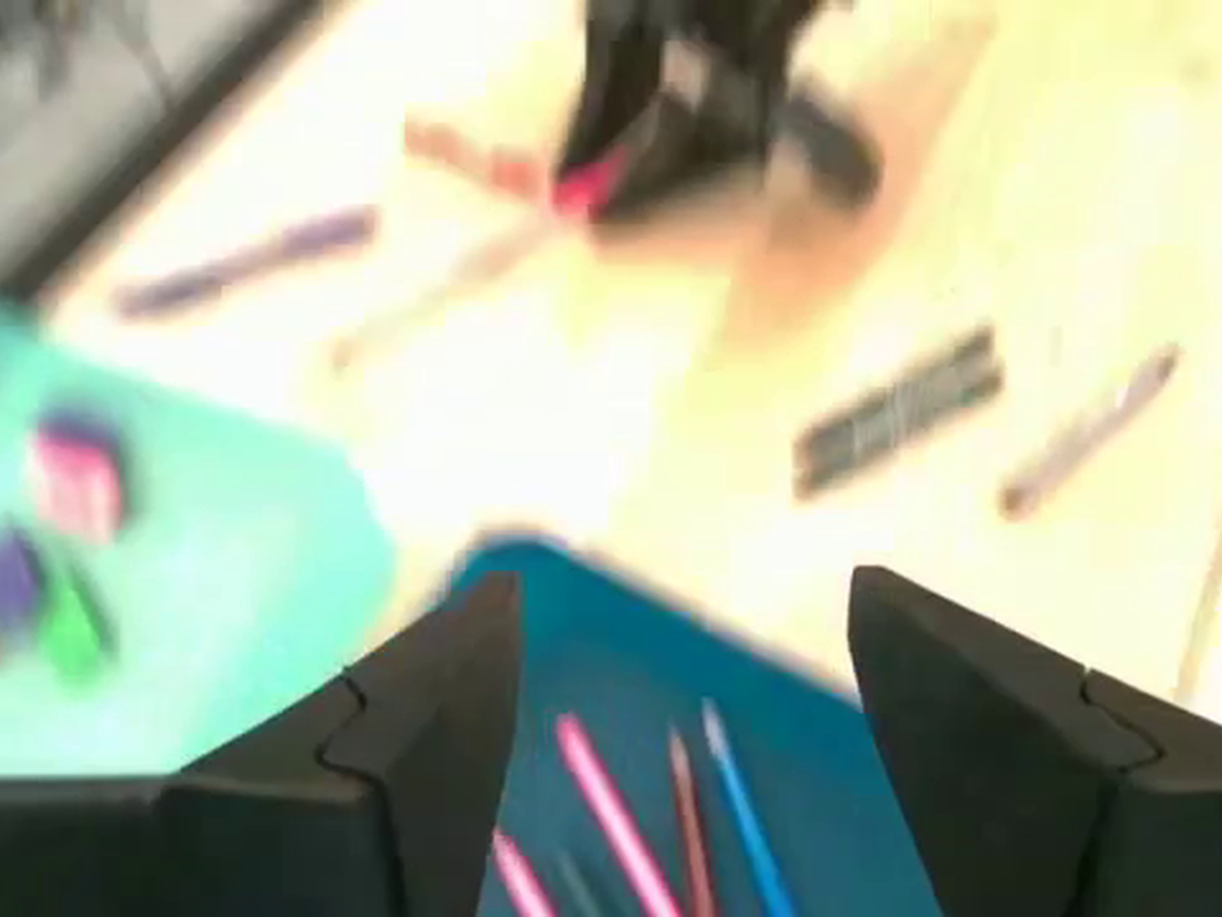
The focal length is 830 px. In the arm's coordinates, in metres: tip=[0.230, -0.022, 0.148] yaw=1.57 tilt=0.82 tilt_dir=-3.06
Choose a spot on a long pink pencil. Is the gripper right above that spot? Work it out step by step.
Long pink pencil: pixel (604, 803)
Spot straight below the gripper: (701, 762)
Error right in the image ≈ -0.030 m
Error up in the image ≈ -0.012 m
Image right, in the arm's axes = (cos(yaw), sin(yaw)) = (cos(1.57), sin(1.57)) = (0.001, 1.000)
Image up, in the arm's axes = (-sin(yaw), cos(yaw)) = (-1.000, 0.001)
Move = error right · image right + error up · image up = -0.030 · (0.001, 1.000) + (-0.012) · (-1.000, 0.001) = (0.012, -0.030) m
New position = tip + move = (0.230, -0.022) + (0.012, -0.030) = (0.242, -0.052) m
Length of the move = √(0.012² + (-0.030)²) = 0.032 m
Lined up (within 0.02 m)? 0.032 ≥ 0.02, so no
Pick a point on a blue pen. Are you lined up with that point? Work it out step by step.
Blue pen: pixel (770, 880)
Spot straight below the gripper: (701, 762)
Error right in the image ≈ 0.019 m
Error up in the image ≈ -0.034 m
Image right, in the arm's axes = (cos(yaw), sin(yaw)) = (cos(1.57), sin(1.57)) = (0.001, 1.000)
Image up, in the arm's axes = (-sin(yaw), cos(yaw)) = (-1.000, 0.001)
Move = error right · image right + error up · image up = 0.019 · (0.001, 1.000) + (-0.034) · (-1.000, 0.001) = (0.034, 0.019) m
New position = tip + move = (0.230, -0.022) + (0.034, 0.019) = (0.264, -0.003) m
Length of the move = √(0.034² + 0.019²) = 0.039 m
Lined up (within 0.02 m)? 0.039 ≥ 0.02, so no
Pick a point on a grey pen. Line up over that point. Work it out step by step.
Grey pen: pixel (1042, 475)
Spot straight below the gripper: (701, 762)
Error right in the image ≈ 0.123 m
Error up in the image ≈ 0.091 m
Image right, in the arm's axes = (cos(yaw), sin(yaw)) = (cos(1.57), sin(1.57)) = (0.001, 1.000)
Image up, in the arm's axes = (-sin(yaw), cos(yaw)) = (-1.000, 0.001)
Move = error right · image right + error up · image up = 0.123 · (0.001, 1.000) + 0.091 · (-1.000, 0.001) = (-0.091, 0.123) m
New position = tip + move = (0.230, -0.022) + (-0.091, 0.123) = (0.139, 0.101) m
Length of the move = √((-0.091)² + 0.123²) = 0.153 m
Lined up to begin with (within 0.02 m)? 0.153 ≥ 0.02, so no
